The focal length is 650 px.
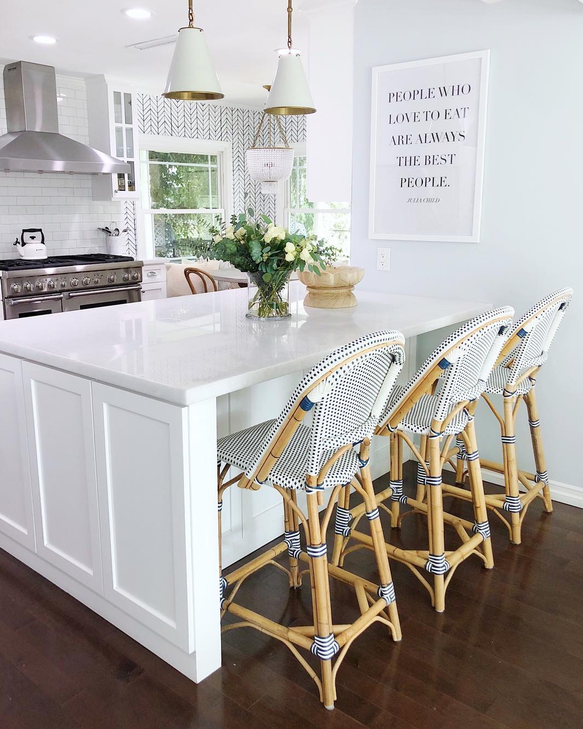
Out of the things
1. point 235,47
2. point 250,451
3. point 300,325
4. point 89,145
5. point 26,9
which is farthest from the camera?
point 89,145

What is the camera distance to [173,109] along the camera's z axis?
22.3ft

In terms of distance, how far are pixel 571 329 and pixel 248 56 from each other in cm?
341

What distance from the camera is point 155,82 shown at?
607 centimetres

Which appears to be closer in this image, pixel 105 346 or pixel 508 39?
pixel 105 346

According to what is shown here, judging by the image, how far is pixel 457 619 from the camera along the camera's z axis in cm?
217

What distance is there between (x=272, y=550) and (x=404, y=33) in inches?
102

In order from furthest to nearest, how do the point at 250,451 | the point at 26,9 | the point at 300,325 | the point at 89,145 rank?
the point at 89,145 > the point at 26,9 > the point at 300,325 > the point at 250,451

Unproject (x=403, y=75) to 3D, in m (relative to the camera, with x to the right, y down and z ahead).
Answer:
(0.56, -1.46, 3.26)

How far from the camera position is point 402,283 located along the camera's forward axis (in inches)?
138

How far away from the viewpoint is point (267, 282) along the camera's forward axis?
2.62m

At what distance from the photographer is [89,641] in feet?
6.74

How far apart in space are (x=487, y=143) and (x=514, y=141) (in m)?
0.13

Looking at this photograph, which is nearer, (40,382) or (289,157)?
(40,382)

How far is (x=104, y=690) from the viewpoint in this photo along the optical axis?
6.04ft

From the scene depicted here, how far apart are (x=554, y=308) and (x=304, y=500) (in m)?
1.30

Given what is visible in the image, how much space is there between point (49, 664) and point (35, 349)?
0.97 metres

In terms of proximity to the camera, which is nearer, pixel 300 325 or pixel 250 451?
pixel 250 451

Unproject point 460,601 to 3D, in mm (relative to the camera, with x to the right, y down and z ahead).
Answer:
(596, 833, 2273)

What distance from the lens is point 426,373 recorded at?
2.04 metres

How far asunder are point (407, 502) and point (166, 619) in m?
1.21

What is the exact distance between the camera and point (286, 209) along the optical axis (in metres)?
7.90

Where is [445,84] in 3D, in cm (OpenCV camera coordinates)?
(74, -135, 312)
